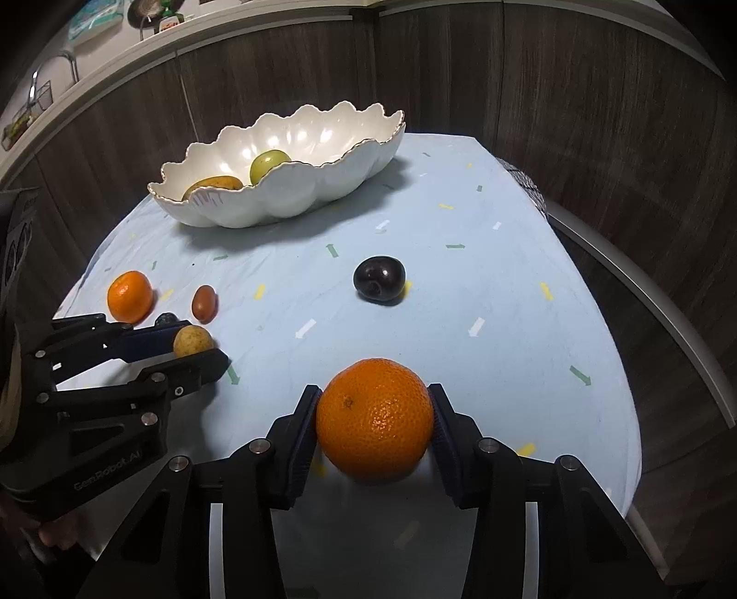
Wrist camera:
Operator: Under the convention that brightness falls off with distance from the lens in a depth image, which object shows up more brightly, the orange mandarin located at <376, 416> or the dark plum located at <379, 279>?
Robot: The orange mandarin
Operator: Would a camera move just long enough to touch the small yellow-brown fruit located at <193, 341> be too short to touch the orange mandarin located at <376, 416>?
Robot: No
Operator: Which way should I push the small yellow-brown fruit located at <193, 341> to get it farther from the orange mandarin located at <376, 416>: right or left, from the camera's view?
Robot: Left
Operator: To spot the red-brown oval fruit located at <204, 303> near the beginning of an edge-to-edge sweep of the photo, should the sweep begin at the left or right edge?
Robot: Left
Operator: Suppose the small yellow-brown fruit located at <193, 341> gets carried past the dark plum located at <379, 279> to its far side. Would it go left or right across the image?
Robot: Right
